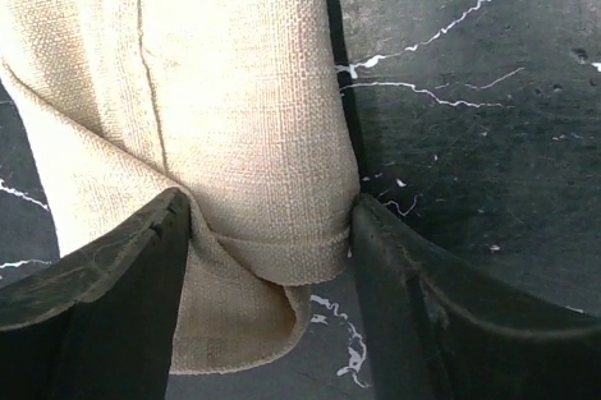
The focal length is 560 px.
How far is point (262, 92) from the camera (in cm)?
13.3
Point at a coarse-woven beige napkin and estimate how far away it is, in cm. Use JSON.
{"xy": [168, 72], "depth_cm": 14.3}
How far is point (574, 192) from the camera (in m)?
0.136
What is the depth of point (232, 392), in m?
0.177
